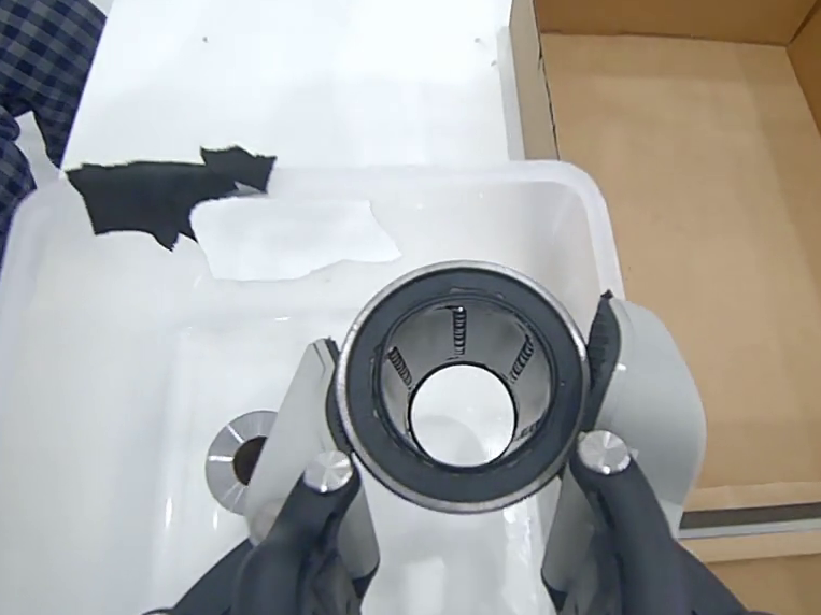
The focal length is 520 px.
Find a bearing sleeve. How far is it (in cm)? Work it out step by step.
Position in the image: (458, 484)
Opposite edges: (408, 500), (515, 276)
Apparent span = sqrt((515 - 408)**2 + (500 - 276)**2) = 248 px
Real span ~ 5.0 cm
Distance = focal length * real span / apparent span = 520 * 5.0 / 248 = 10.5 cm
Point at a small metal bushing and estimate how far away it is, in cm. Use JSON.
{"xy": [237, 463], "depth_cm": 18.3}
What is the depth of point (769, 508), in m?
0.174
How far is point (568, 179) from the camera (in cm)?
18.1
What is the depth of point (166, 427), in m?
0.230
